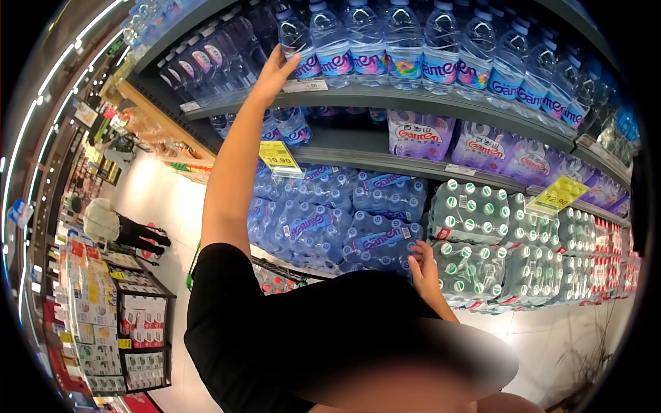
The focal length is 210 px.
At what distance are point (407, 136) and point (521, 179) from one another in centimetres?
45.9

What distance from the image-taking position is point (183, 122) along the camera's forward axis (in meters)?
0.651

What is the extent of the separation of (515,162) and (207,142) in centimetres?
115.6

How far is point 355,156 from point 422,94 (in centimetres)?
44.8

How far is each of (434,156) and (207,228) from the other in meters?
0.619

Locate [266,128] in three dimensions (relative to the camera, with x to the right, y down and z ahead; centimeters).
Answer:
(-20.8, -27.5, 71.6)

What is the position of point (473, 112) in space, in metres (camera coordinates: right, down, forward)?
(0.355, -0.215, 0.370)

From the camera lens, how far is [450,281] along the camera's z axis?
48.9cm

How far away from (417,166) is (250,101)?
54.4 centimetres

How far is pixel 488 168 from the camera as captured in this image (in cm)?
49.9

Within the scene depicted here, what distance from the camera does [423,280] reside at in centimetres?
40.3

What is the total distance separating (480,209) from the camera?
1.631ft

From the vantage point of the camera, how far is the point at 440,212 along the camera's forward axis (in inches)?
22.38

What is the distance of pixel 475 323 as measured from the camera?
3.781ft

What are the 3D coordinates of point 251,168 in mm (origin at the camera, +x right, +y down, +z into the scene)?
(-131, -66, 371)

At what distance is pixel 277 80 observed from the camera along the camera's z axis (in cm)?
35.1

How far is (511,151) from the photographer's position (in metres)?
0.397

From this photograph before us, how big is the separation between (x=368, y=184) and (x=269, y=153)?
1.283ft

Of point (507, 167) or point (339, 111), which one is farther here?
point (339, 111)
